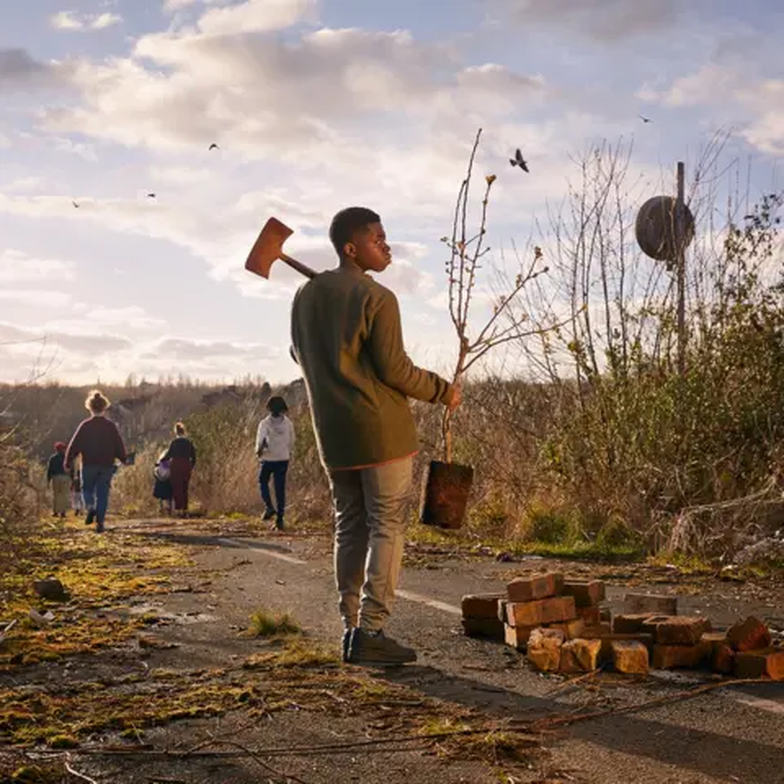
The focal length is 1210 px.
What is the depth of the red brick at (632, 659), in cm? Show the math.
Opposite edges: (611, 657), (649, 657)
Physical size ≈ 18.0 cm
Size in the image = 649 − 611 = 38 px
Depth = focal length × physical size ÷ size in the image = 1210 × 18.0 ÷ 38 = 573.2 cm
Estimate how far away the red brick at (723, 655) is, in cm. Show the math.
Opposite edges: (724, 639), (722, 675)
Physical size ≈ 17.0 cm
Size in the image = √((724 − 722)² + (675 − 639)²) = 36 px
Depth = focal length × physical size ÷ size in the image = 1210 × 17.0 ÷ 36 = 571.4 cm
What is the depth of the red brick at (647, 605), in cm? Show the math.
Opposite edges: (623, 602), (677, 604)
Physical size ≈ 30.2 cm
Size in the image = √((677 − 623)² + (604 − 602)²) = 54 px
Depth = focal length × physical size ÷ size in the image = 1210 × 30.2 ÷ 54 = 676.7 cm
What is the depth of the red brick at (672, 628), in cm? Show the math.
Opposite edges: (644, 627), (710, 627)
Physical size ≈ 32.1 cm
Size in the image = 710 − 644 = 66 px
Depth = focal length × physical size ÷ size in the image = 1210 × 32.1 ÷ 66 = 588.5 cm
